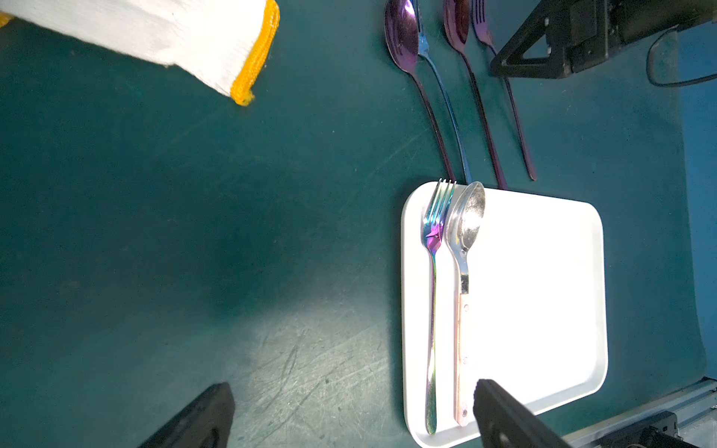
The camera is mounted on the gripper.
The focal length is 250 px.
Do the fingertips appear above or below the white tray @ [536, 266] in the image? below
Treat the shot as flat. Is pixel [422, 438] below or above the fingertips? below
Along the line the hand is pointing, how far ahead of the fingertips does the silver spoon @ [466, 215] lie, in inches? 6 in
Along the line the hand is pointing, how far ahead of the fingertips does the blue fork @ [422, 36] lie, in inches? 9 in
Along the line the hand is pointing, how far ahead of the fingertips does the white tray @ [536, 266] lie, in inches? 7 in
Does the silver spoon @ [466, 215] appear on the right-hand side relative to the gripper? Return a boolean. true
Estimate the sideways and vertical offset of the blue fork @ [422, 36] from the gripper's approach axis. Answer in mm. 65 mm to the right, 138 mm up
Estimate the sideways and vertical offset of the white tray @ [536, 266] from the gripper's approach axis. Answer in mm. 208 mm to the right, 74 mm down
